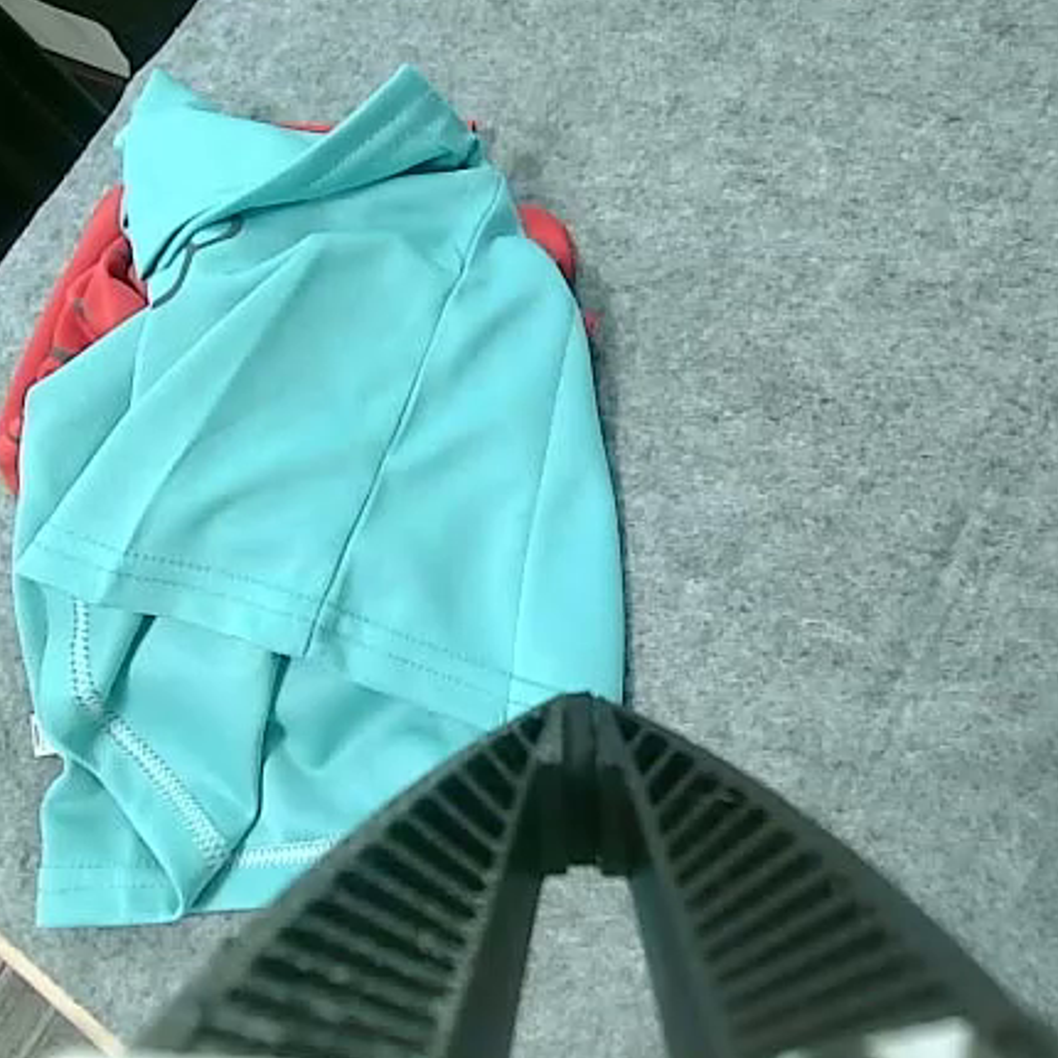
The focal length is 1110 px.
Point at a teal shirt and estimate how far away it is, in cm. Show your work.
Position in the image: (321, 436)
Endpoints: (15, 510), (605, 456)
Apparent size = sqrt((605 - 15)^2 + (510 - 456)^2) = 592 px
Physical size ≈ 17.1 cm
Depth = focal length * physical size / apparent size = 1110 * 17.1 / 592 = 32.1 cm
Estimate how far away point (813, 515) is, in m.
0.318
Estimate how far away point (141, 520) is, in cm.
31.3
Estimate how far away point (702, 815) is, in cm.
10.9
